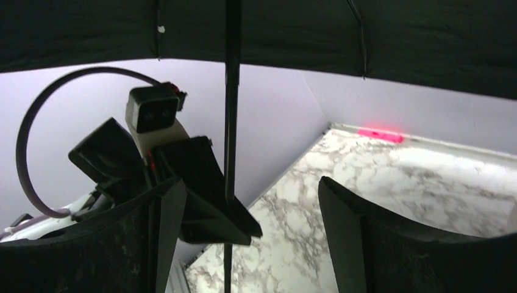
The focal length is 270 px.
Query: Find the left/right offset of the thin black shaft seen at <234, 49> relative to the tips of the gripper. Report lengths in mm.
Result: 13mm left, approximately.
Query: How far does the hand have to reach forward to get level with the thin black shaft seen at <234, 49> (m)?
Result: The thin black shaft seen at <234, 49>: 0.09m.
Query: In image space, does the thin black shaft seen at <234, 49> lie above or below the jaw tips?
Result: The thin black shaft seen at <234, 49> appears above the jaw tips in the picture.
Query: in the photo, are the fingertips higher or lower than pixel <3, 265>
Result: In the photo, the fingertips appear higher than pixel <3, 265>.
